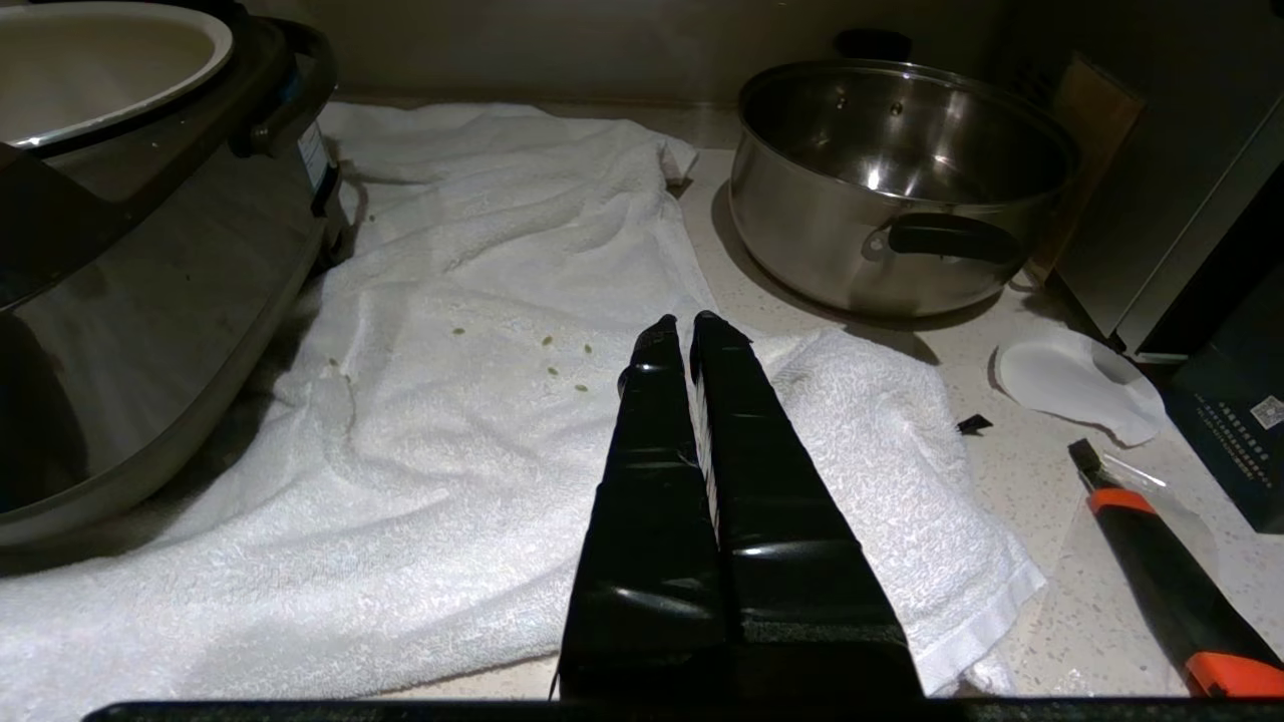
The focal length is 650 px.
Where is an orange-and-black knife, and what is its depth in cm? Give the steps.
Position in the image: (1215, 645)
Endpoints: (1138, 603), (1193, 557)
Apparent size = sqrt((1193 - 1138)**2 + (603 - 557)**2) = 72 px
Physical size ~ 3.4 cm
Distance = focal length * physical size / apparent size = 650 * 3.4 / 72 = 30.7 cm
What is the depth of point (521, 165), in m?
0.576
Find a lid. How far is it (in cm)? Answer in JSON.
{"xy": [100, 58], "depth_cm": 42.5}
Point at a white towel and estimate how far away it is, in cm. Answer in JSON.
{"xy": [345, 573], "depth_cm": 31.6}
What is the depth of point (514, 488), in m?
0.355
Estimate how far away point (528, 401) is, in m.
0.400
